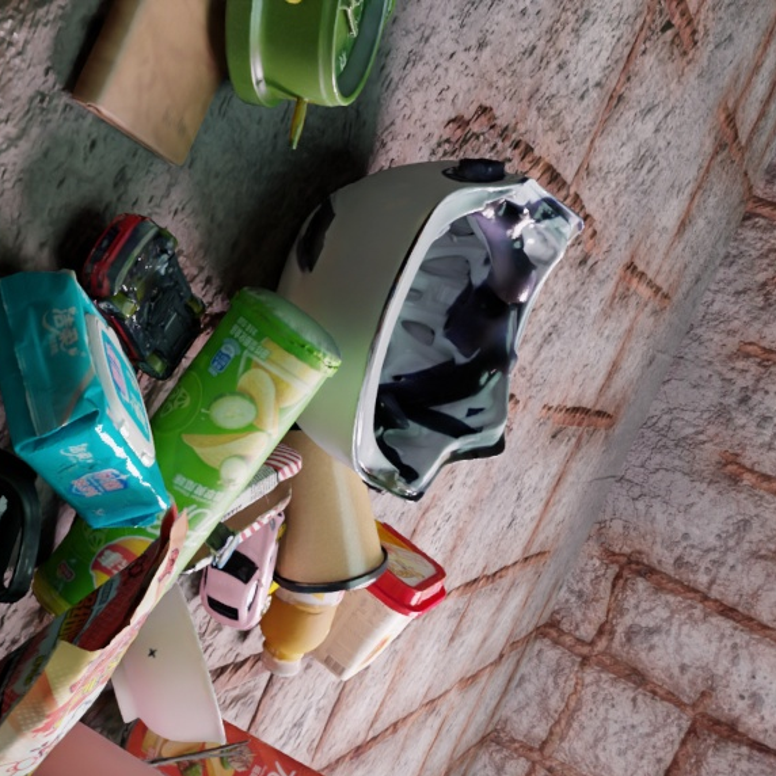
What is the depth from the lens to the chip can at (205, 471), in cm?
71.4
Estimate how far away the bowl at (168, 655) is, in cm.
87.4
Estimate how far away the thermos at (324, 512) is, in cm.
95.7
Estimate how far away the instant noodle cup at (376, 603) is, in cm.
119.6
